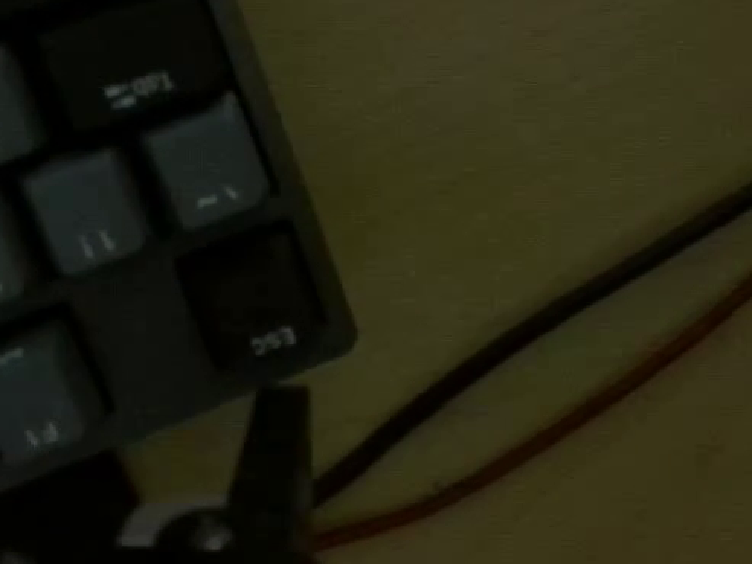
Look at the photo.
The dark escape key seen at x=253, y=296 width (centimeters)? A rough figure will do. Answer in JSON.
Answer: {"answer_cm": 2}
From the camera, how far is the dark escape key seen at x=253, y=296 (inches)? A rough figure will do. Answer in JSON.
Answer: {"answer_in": 7}
